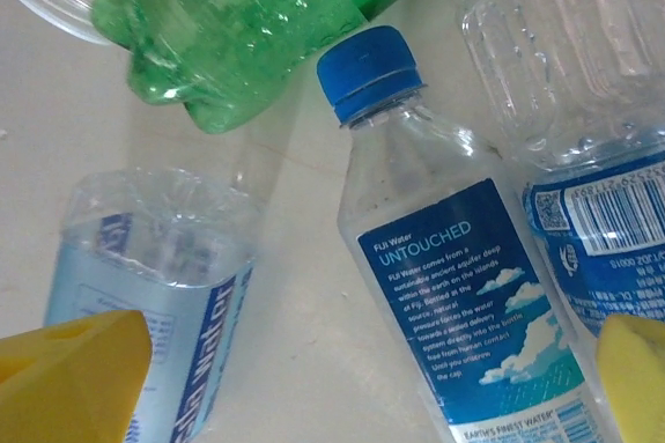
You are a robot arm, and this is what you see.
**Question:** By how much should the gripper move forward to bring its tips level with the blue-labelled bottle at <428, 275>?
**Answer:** about 2.8 centimeters

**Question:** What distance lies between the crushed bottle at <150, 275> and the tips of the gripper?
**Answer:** about 8.0 centimeters

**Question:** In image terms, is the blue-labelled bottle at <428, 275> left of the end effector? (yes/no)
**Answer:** no

